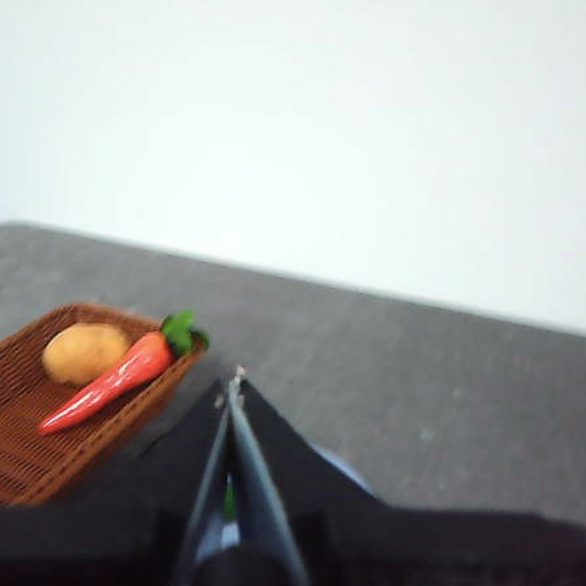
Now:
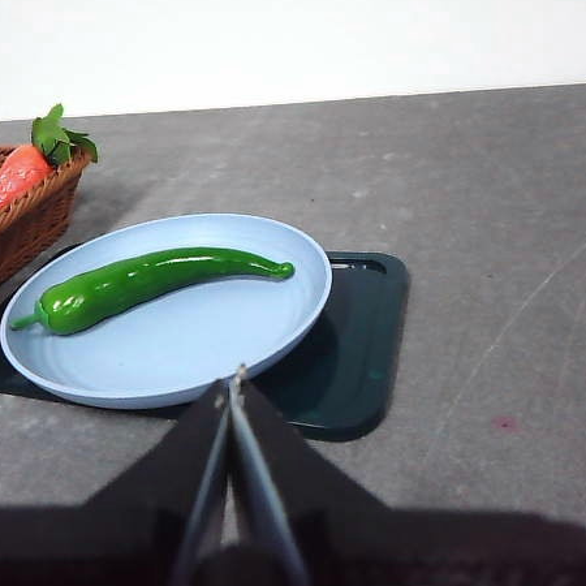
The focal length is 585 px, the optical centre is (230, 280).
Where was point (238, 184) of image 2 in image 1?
[320, 388]
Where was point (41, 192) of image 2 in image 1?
[161, 387]
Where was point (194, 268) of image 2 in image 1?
hidden
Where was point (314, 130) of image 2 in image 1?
[394, 338]
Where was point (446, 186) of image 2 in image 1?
[504, 449]
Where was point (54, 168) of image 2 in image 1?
[175, 360]
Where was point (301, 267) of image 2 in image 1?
hidden
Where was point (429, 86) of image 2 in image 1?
[506, 312]
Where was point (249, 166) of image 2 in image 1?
[332, 367]
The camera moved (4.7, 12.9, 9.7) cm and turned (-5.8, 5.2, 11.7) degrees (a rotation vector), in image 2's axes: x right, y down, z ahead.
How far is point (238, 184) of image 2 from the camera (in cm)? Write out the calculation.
In image 1: (320, 388)
Lens distortion: small
Without the rotation = (320, 388) rotated by (5.8, -5.2, -11.7) degrees = (279, 313)
Disparity in y = 313 - 184 = 129 px
Pixels from centre = 313 - 280 = 33 px
Depth = (focal length * move down - pixels from centre * move ahead) / disparity = (585 * 12.9 - 33 * 9.7) / 129 = (7546.5 - 320.1) / 129 = 7226.4 / 129 = 56.0 cm
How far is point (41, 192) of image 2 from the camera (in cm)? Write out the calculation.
In image 1: (161, 387)
Lens distortion: small
Without the rotation = (161, 387) rotated by (5.8, -5.2, -11.7) degrees = (125, 345)
Disparity in y = 345 - 192 = 153 px
Pixels from centre = 345 - 280 = 65 px
Depth = (focal length * move down - pixels from centre * move ahead) / disparity = (585 * 12.9 - 65 * 9.7) / 153 = (7546.5 - 630.5) / 153 = 6916 / 153 = 45.2 cm
